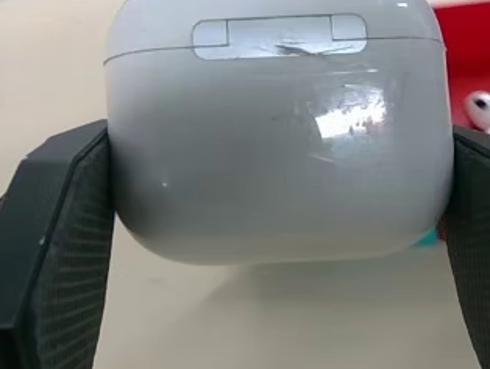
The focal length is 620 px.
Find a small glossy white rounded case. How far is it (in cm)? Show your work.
Location: (281, 128)
Opposite edges: (109, 123), (447, 107)
Size in the image = √((447 - 109)² + (123 - 107)²) = 338 px
Real size ≈ 5.0 cm
Depth = focal length · real size / size in the image = 620 · 5.0 / 338 = 9.2 cm
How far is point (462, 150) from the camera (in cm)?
9.3
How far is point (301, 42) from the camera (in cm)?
9.0
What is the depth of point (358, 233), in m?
0.090
